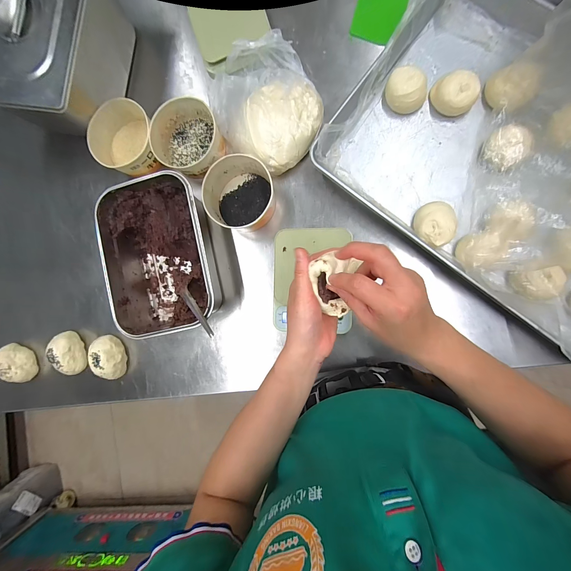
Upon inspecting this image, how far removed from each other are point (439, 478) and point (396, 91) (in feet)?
1.829

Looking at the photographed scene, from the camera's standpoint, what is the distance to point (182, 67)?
653mm

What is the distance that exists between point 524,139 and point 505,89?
95 millimetres

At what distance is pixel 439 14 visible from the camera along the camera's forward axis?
1.546ft

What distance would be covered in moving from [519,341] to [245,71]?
0.700 meters

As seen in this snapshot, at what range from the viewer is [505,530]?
0.501 feet

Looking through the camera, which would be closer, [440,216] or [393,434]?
[393,434]

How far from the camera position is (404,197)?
1.607 feet

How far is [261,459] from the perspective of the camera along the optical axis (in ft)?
0.986

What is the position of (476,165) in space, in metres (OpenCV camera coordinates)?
(0.335, -0.212, 0.454)

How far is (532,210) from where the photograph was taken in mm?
391

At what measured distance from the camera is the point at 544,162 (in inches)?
15.84

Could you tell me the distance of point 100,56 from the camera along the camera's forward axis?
0.479m

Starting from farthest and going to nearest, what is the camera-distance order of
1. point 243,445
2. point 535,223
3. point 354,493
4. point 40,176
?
1. point 40,176
2. point 535,223
3. point 243,445
4. point 354,493

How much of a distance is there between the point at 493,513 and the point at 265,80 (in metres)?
0.658

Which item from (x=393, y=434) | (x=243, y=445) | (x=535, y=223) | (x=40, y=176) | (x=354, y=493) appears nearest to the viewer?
(x=354, y=493)

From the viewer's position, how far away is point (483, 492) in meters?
0.173

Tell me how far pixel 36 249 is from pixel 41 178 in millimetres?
165

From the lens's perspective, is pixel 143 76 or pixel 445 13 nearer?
pixel 445 13

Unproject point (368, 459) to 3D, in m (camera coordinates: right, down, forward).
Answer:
(0.070, 0.147, 0.218)

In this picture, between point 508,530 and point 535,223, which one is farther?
point 535,223

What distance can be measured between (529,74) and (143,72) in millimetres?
756

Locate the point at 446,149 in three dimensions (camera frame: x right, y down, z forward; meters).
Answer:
(0.295, -0.249, 0.471)
